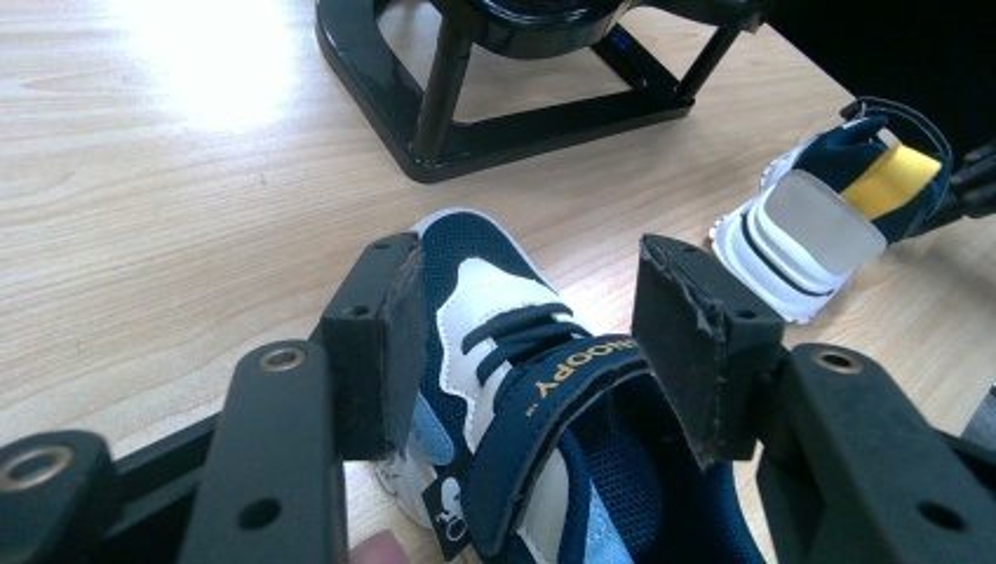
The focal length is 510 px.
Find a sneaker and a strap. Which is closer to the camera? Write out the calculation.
Sneaker: pixel (849, 196), depth ≈ 28.6 cm
Strap: pixel (557, 386), depth ≈ 13.5 cm
Depths: 13.5 < 28.6
Answer: strap
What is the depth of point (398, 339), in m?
0.085
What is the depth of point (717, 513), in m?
0.145
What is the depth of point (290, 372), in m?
0.071
